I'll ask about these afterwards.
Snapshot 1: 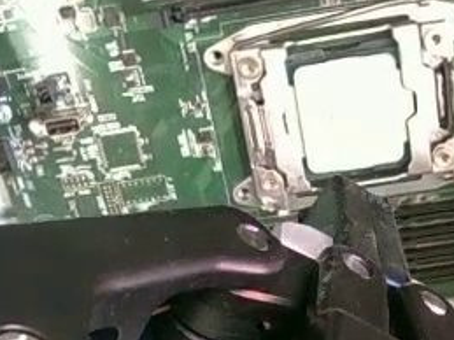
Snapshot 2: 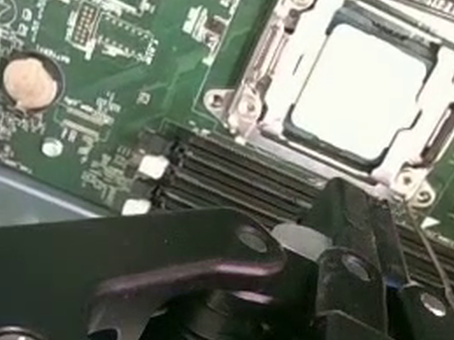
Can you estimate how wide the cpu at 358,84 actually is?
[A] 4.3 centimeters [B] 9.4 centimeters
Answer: A
